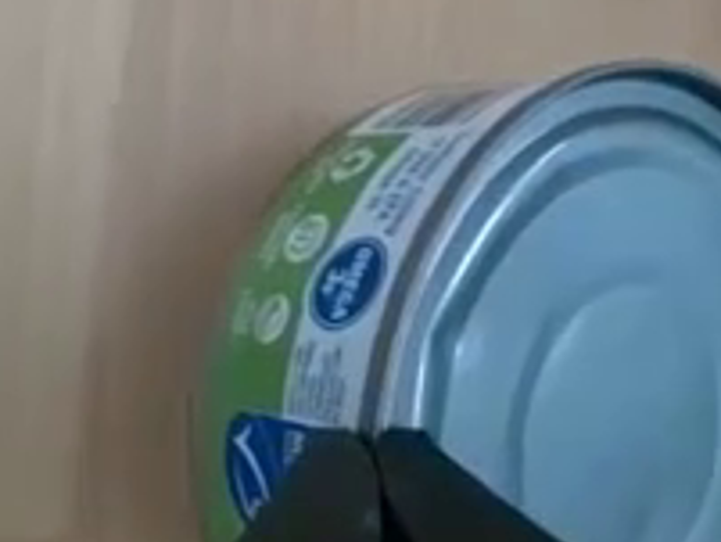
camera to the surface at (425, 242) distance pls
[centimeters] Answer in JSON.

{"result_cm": 11.4}

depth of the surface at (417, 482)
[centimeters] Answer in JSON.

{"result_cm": 9.2}

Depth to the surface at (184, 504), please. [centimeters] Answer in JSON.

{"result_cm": 15.9}

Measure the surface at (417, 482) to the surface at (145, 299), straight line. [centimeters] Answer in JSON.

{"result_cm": 7.4}

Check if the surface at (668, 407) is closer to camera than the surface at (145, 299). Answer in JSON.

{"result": true}

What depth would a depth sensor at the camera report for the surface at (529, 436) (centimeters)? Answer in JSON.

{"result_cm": 12.1}

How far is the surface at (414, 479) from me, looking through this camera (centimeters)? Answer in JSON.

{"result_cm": 9.3}

